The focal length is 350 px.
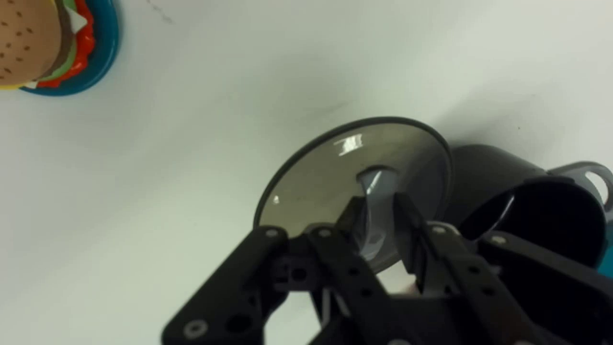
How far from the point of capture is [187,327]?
0.084 metres

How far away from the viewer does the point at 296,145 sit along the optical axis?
0.903ft

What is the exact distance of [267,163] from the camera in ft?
0.914

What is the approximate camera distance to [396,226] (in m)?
0.163

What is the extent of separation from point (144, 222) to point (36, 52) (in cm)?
14.7

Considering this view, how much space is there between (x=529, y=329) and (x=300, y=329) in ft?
0.979

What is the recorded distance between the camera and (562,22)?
0.258 meters

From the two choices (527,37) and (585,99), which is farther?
(585,99)

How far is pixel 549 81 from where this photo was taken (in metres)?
0.274

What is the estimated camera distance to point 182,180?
27.8cm

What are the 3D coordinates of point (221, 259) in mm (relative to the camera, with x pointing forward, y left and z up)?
(307, 76, -76)

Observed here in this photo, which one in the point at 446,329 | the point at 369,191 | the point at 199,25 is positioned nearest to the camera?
the point at 446,329

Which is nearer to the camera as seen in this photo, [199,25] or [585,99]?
[199,25]

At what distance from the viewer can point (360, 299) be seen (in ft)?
0.286

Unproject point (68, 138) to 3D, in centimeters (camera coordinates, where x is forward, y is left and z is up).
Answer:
(25.9, 17.6, 2.6)

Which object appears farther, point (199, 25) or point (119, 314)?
point (119, 314)

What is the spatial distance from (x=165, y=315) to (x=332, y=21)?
0.291m

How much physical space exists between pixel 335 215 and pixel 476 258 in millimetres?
78

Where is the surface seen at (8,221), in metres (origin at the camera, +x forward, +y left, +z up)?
(0.278, 0.237, -0.038)

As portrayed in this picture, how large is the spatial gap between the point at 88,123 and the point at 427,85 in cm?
25.3

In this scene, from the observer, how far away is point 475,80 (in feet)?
0.880

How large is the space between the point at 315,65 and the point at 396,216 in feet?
0.457

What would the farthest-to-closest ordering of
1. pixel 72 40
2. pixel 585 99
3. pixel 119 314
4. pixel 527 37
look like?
pixel 119 314
pixel 585 99
pixel 527 37
pixel 72 40
